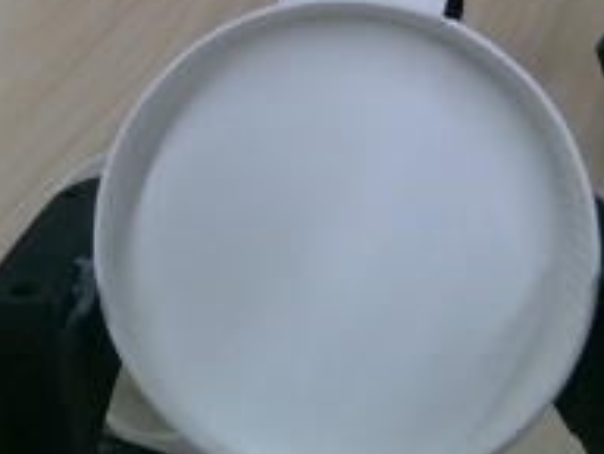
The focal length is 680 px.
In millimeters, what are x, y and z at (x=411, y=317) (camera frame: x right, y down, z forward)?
(12, 10, 81)

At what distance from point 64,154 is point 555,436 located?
0.846 feet

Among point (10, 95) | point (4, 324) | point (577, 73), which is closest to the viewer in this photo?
point (4, 324)

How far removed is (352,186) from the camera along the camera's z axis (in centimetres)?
8.1

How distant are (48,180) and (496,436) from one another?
11.57 inches

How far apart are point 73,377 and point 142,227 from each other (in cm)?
1.9

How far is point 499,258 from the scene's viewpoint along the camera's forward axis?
0.08 meters

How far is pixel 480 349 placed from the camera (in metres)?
0.08

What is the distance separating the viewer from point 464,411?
0.262ft

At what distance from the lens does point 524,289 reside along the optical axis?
81 millimetres

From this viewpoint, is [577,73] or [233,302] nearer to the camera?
[233,302]

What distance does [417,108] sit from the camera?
0.266ft

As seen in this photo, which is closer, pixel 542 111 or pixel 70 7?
pixel 542 111

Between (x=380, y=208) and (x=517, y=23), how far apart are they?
0.35 metres

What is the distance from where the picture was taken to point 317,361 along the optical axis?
0.263ft

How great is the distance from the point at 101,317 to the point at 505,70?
0.06m

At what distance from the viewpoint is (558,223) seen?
81 millimetres

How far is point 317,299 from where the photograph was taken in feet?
0.26

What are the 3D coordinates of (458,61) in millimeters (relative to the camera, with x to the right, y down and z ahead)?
(18, -20, 81)

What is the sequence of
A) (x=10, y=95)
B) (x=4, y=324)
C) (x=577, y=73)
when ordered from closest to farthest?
(x=4, y=324), (x=10, y=95), (x=577, y=73)

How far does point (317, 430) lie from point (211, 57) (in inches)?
1.76

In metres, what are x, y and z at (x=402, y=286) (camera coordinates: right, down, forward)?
(0.011, 0.007, 0.081)

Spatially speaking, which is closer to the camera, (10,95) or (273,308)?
(273,308)
